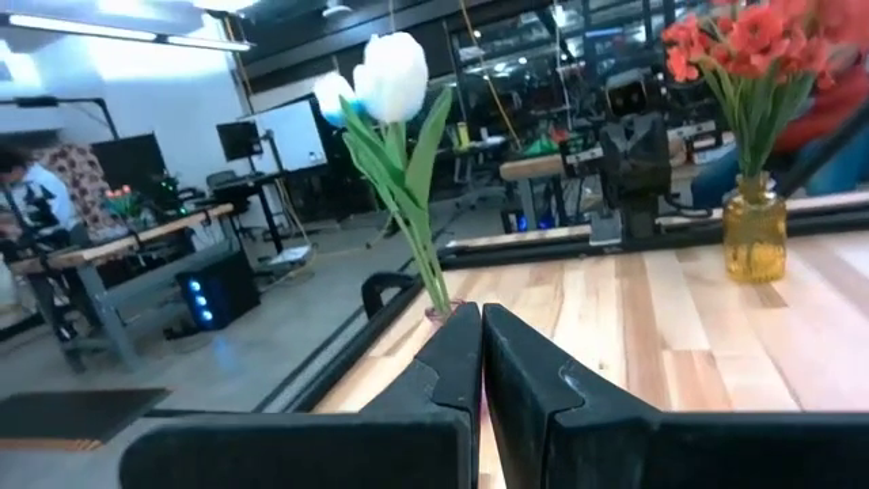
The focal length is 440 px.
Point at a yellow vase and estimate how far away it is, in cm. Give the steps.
Location: (754, 234)
Opposite edges: (754, 178), (754, 283)
Span in pixels = 283 - 178 = 105 px
Physical span: about 12.5 cm
Depth = focal length * physical span / span in pixels = 440 * 12.5 / 105 = 52.4 cm
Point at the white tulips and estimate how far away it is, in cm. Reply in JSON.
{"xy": [387, 75], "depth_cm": 22.6}
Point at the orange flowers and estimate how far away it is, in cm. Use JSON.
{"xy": [746, 40], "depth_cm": 40.8}
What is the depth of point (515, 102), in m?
4.57
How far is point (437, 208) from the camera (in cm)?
536.5
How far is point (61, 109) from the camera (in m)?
4.00
